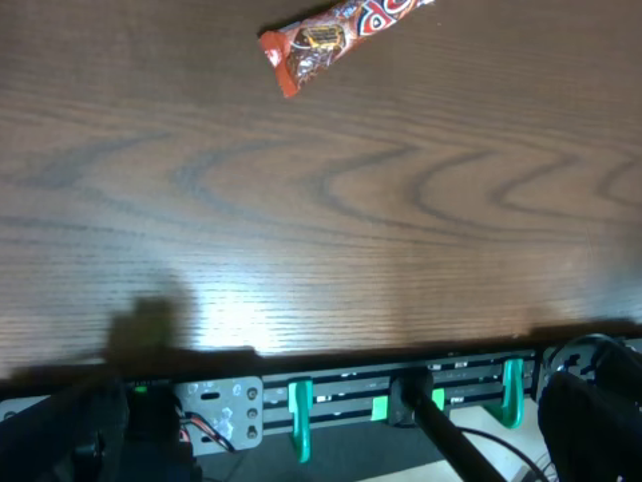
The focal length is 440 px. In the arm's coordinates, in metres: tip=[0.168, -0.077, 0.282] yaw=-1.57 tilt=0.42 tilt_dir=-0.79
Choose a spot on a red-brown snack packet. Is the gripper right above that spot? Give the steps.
Red-brown snack packet: at (309, 44)
Where the gripper would land: (225, 227)
Error right in the image ≈ 0.068 m
Error up in the image ≈ 0.149 m
Image right, in the arm's axes = (cos(yaw), sin(yaw)) = (cos(-1.57), sin(-1.57)) = (0.001, -1.000)
Image up, in the arm's axes = (-sin(yaw), cos(yaw)) = (1.000, 0.001)
Move = error right × image right + error up × image up = 0.068 × (0.001, -1.000) + 0.149 × (1.000, 0.001) = (0.149, -0.068) m
Goal = tip + move = (0.168, -0.077) + (0.149, -0.068) = (0.317, -0.145) m
Distance to move = √(0.149² + (-0.068)²) = 0.164 m
Lined up (within 0.02 m)? 0.164 ≥ 0.02, so no
